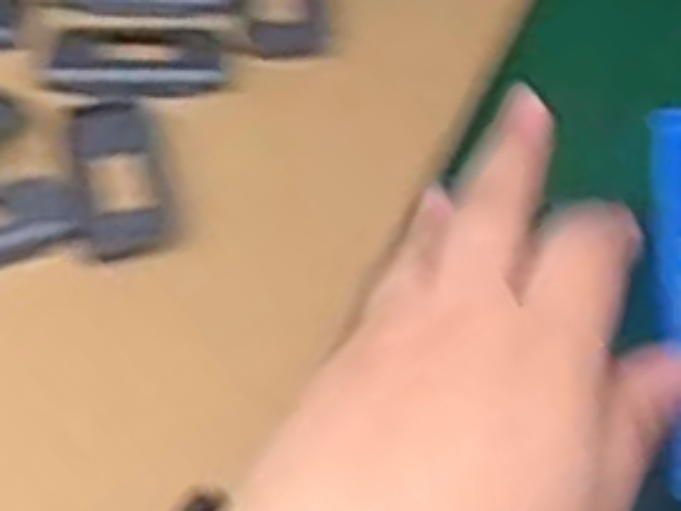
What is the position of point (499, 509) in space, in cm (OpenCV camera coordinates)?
(3.5, 5.5, 33.2)

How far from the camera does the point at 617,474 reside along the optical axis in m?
0.355

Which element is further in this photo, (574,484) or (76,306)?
(76,306)

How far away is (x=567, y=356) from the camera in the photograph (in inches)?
13.85

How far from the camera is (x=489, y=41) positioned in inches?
24.41

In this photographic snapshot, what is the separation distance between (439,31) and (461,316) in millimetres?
297

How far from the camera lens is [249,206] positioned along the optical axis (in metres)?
0.579

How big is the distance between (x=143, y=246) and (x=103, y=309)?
30mm

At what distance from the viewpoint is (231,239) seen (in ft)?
1.871

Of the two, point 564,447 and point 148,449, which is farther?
point 148,449

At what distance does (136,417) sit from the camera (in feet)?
1.752

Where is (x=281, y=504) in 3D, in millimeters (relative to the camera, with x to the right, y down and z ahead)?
(-12, 53, 325)

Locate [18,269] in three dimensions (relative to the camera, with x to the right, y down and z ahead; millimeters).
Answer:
(-116, 5, 553)

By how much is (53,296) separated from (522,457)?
25.7 centimetres

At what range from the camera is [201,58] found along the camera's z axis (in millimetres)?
612

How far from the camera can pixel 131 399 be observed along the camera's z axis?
53.6 centimetres

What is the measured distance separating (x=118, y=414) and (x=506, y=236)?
0.203 m

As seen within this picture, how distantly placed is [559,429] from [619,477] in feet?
0.075

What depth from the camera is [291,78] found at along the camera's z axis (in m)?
0.611

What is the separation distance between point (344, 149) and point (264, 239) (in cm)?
5.3
